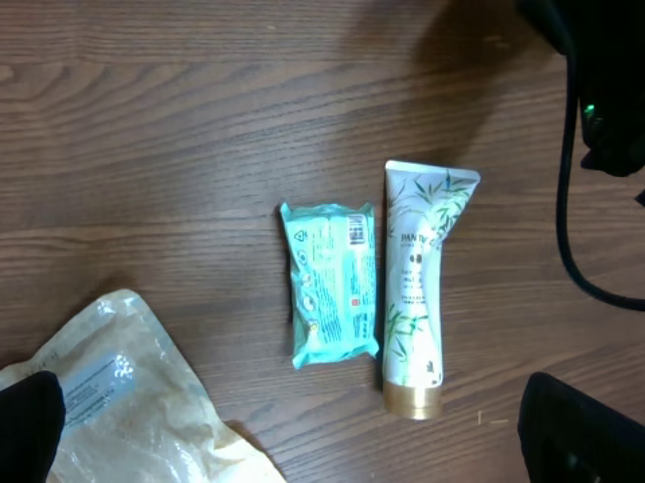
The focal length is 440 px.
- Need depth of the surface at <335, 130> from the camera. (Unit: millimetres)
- About 375 millimetres
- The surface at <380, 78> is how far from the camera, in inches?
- About 15.2 inches
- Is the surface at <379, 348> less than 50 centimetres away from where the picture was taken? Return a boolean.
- True
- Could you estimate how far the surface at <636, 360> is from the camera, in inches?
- About 18.7 inches
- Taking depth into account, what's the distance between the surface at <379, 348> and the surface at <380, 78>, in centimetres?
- About 23.6 centimetres
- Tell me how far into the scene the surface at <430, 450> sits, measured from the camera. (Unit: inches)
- About 16.1 inches
